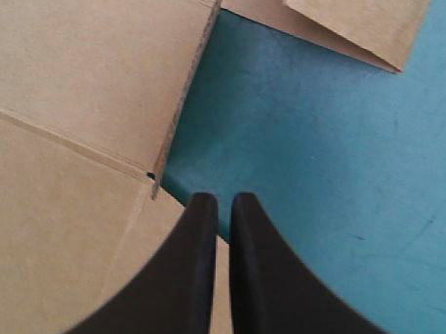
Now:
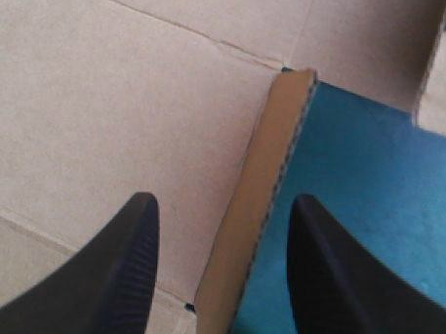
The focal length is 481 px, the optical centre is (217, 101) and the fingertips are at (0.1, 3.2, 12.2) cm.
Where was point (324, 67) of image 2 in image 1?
[247, 8]
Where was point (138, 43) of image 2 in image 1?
out of view
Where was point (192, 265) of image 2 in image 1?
[153, 145]
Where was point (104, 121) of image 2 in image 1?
[89, 44]
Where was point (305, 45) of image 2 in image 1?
out of view
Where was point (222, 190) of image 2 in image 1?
[175, 93]
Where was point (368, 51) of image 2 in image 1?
out of view
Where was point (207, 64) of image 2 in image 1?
[166, 5]
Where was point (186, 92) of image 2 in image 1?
[151, 23]
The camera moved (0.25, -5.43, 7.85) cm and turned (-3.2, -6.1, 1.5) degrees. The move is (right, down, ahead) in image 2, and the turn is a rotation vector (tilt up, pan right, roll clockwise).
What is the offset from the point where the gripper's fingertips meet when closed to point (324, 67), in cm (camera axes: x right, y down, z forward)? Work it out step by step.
In image 1: (247, 8)
Lens distortion: small
Corrected for the turn = (247, 8) rotated by (3.2, 6.1, -1.5) degrees = (297, -23)
Shift in y = -23 - 67 = -90 px
Pixels from centre = -23 - 101 = -124 px
Depth = (focal length * move down - pixels from centre * move ahead) / shift = (481 * (-5.43) - (-124) * 7.85) / (-90) = (-2611.83 - (-973.4)) / (-90) = -1638.43 / (-90) = 18.2 cm
Right of the camera = (x - centre x) * depth / focal length = (324 - 217) * 18.2 / 481 = 4.0 cm
Down from the camera = (y - centre y) * depth / focal length = (67 - 101) * 18.2 / 481 = -1.3 cm
From the fingertips = (right, down, depth) - fingertips = (4.0, -1.3, 18.2) - (0.1, 3.2, 12.2) = (3.9, -4.5, 6.0) cm
Between the fingers? no
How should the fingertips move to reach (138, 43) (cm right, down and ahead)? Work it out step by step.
In image 1: out of view, so can't triangulate
Depth: about 19.4 cm
Right of the camera = (x - centre x) * depth / focal length = (138 - 217) * 19.4 / 481 = -3.2 cm
Down from the camera = (y - centre y) * depth / focal length = (43 - 101) * 19.4 / 481 = -2.3 cm
From the fingertips = (right, down, depth) - fingertips = (-3.2, -2.3, 19.4) - (0.1, 3.2, 12.2) = (-3.3, -5.5, 7.2) cm
Between the fingers? no
